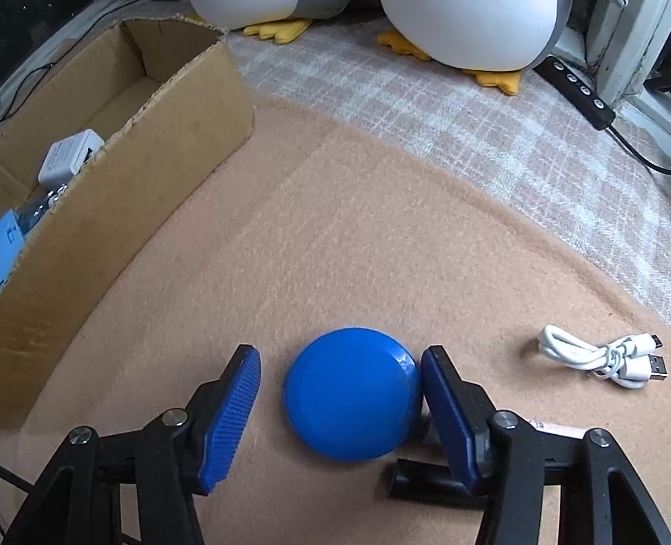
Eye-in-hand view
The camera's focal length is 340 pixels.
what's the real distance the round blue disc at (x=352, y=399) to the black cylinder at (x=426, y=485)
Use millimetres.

42 millimetres

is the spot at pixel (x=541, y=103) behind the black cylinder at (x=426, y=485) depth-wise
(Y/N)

Y

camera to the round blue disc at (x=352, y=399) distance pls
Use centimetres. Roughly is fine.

11 centimetres

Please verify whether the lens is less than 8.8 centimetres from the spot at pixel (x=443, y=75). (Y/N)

N

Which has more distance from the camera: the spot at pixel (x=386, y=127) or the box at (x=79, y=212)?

The spot at pixel (x=386, y=127)

